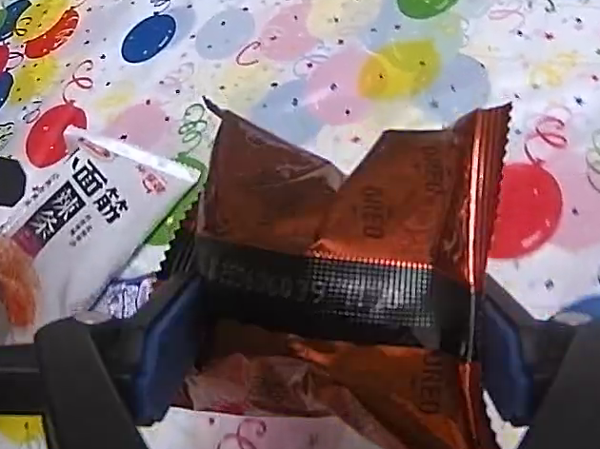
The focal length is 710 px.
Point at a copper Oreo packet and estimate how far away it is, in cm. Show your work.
Position in the image: (342, 283)
Endpoints: (208, 294), (477, 299)
Size in pixels = √((477 - 208)² + (299 - 294)²) = 269 px
Real size ≈ 4.8 cm
Distance from the camera = focal length · real size / size in pixels = 710 · 4.8 / 269 = 12.7 cm
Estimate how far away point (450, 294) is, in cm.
11.8
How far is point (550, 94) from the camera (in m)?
0.348
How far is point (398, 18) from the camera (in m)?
0.410
